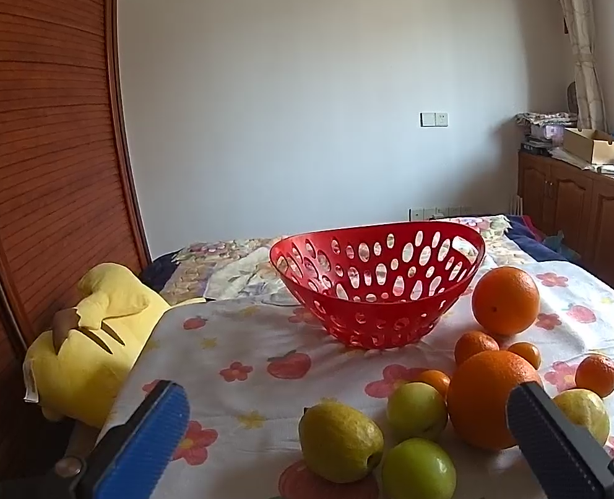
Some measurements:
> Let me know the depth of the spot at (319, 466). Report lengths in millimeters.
~236 millimeters
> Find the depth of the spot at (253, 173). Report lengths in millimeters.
~2242 millimeters
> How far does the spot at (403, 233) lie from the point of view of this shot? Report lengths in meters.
~0.52 meters
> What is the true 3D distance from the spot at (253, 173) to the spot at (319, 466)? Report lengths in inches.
~84 inches
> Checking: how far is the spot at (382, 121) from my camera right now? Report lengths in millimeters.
~2121 millimeters
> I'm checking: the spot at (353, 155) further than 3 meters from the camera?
no
